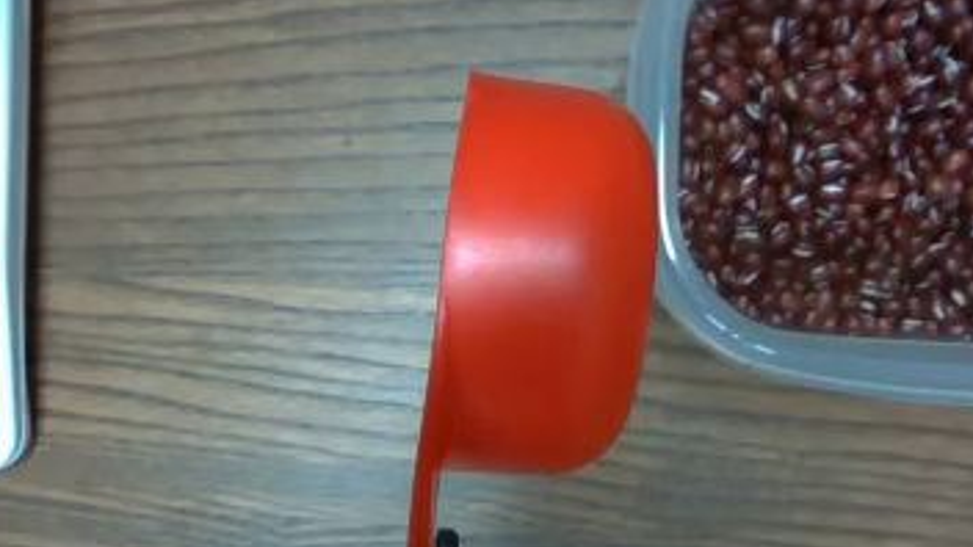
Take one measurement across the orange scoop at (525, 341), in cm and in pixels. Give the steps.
Physical size ~ 2.8 cm
Edge pixels: (438, 331), (641, 356)
Size in the image = sqrt((641 - 438)**2 + (356 - 331)**2) = 205 px
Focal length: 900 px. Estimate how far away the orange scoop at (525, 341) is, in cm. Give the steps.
Depth = focal length * physical size / size in the image = 900 * 2.8 / 205 = 12.3 cm
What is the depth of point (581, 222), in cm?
11.4
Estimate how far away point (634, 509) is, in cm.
27.3
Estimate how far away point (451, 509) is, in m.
0.28
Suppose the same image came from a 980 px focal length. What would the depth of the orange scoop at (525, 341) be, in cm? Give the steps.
Depth = focal length * physical size / size in the image = 980 * 2.8 / 205 = 13.4 cm
